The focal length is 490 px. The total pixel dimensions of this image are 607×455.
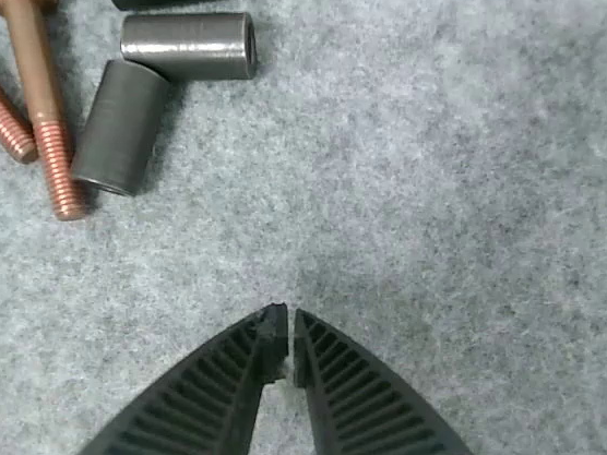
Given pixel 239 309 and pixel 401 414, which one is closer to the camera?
pixel 401 414

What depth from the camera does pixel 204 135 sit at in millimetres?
147

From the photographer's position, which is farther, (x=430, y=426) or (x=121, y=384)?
(x=121, y=384)

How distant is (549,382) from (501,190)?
5.5cm

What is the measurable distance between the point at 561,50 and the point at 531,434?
4.31 inches

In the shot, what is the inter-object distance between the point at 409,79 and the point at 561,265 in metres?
0.069

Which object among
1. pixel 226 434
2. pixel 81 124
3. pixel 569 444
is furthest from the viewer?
pixel 81 124

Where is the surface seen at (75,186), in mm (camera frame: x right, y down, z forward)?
(-64, -12, 142)

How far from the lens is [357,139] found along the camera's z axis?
0.472 feet

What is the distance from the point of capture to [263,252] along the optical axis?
0.142m

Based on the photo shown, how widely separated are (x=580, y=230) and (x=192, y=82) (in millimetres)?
120

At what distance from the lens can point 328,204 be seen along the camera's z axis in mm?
142

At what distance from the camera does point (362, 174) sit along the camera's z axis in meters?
0.143

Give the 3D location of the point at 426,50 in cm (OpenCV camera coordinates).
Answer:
(3.6, -5.2, 14.6)

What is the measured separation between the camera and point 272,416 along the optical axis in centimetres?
13.5

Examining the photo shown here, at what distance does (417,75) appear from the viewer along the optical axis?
0.476 ft

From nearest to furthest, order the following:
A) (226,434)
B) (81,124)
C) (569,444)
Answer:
1. (226,434)
2. (569,444)
3. (81,124)

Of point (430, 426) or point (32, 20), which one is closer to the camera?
point (430, 426)

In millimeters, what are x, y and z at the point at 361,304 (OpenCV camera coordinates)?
(16, 22, 138)

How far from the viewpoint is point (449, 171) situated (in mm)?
141

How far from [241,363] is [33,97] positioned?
9.7 centimetres

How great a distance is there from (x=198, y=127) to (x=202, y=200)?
0.022m

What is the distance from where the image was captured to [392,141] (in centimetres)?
14.3
